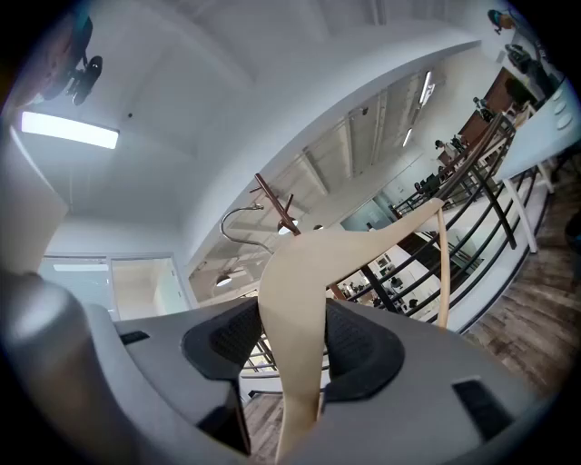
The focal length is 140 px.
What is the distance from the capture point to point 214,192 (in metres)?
1.662

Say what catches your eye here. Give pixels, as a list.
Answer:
- hanger (295, 299)
- rack peg (271, 200)

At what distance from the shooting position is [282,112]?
4.186 feet

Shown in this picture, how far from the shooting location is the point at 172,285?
5.564 ft

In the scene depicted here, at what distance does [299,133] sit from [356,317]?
149.4 cm

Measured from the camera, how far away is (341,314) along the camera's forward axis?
7.3 cm

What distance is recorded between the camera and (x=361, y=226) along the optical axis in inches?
240.77

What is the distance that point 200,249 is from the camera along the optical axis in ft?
5.861

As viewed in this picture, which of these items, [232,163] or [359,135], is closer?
[232,163]

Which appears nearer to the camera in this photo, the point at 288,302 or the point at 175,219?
the point at 288,302

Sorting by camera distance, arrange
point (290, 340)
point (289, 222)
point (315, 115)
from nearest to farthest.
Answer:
point (290, 340) < point (289, 222) < point (315, 115)

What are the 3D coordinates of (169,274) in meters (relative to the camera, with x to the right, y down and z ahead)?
(-2.024, 0.714, 1.749)

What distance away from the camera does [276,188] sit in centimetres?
425.1

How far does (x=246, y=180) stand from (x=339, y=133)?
3839 millimetres

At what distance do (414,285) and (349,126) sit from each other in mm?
4192

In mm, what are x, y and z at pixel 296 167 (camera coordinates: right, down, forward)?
(107, -1964, 4016)

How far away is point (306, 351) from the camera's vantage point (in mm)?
77

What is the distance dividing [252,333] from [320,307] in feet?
0.165
